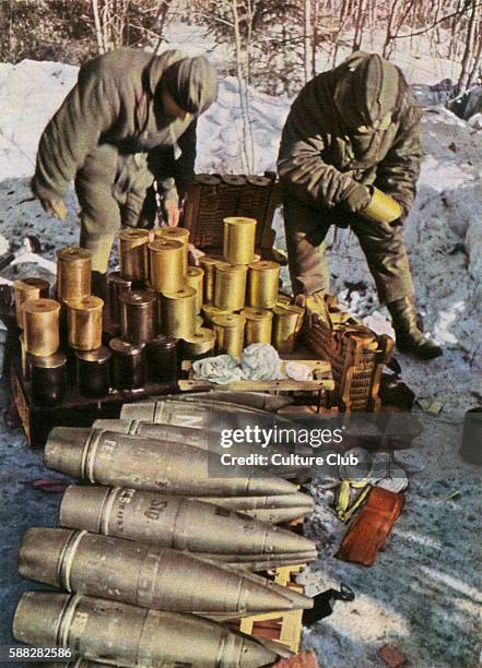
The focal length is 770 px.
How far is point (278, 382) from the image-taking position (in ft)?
13.7

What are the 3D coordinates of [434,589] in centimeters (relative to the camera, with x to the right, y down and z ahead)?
(92, 122, 369)

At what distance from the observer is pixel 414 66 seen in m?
4.06

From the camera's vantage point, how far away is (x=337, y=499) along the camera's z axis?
4.18 metres

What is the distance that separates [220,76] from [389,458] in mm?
2319

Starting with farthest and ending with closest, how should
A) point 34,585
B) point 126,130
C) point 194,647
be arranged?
1. point 126,130
2. point 34,585
3. point 194,647

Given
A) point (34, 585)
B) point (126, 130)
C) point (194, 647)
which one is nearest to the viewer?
point (194, 647)

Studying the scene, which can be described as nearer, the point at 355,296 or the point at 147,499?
the point at 147,499

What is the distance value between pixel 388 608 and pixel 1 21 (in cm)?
347

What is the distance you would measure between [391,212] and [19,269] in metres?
2.22

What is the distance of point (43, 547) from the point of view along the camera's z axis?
3.16 metres

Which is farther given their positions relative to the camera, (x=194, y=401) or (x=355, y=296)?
(x=355, y=296)

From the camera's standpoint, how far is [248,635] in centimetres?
314

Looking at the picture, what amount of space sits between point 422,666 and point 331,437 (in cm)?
137

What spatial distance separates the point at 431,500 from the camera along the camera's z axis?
13.9 feet

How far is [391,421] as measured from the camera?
455cm

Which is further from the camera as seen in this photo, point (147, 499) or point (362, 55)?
point (362, 55)

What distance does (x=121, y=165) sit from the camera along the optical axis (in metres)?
4.34

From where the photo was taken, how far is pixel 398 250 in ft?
14.7

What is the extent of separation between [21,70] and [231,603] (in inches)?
113

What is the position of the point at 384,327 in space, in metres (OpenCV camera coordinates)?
(0.87, -0.04, 4.68)

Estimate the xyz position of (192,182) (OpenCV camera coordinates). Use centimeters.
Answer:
(-28, -87, 446)

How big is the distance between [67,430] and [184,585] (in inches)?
36.2
